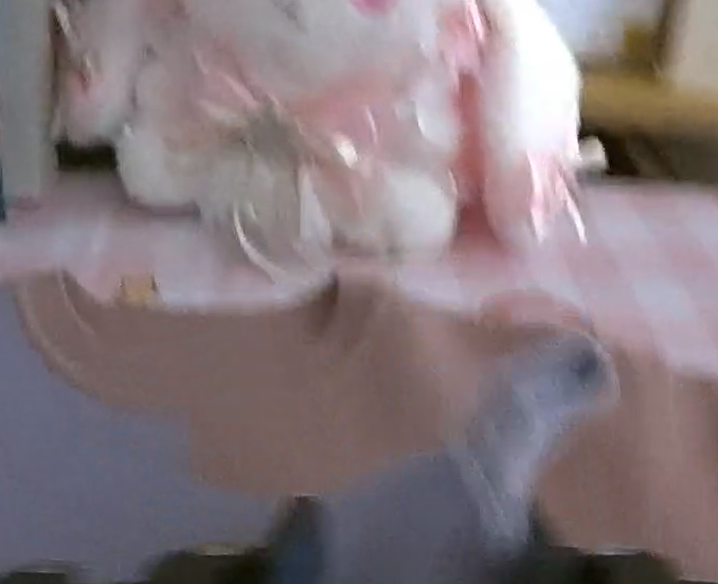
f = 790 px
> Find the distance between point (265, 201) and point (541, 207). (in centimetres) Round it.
12 centimetres or so.
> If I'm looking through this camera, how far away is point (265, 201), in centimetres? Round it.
33 centimetres or so.
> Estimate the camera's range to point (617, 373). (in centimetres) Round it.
Approximately 29 centimetres.
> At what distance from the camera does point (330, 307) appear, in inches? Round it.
12 inches, roughly.
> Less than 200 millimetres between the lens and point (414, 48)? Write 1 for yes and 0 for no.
0
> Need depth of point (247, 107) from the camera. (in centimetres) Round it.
That's 32 centimetres.
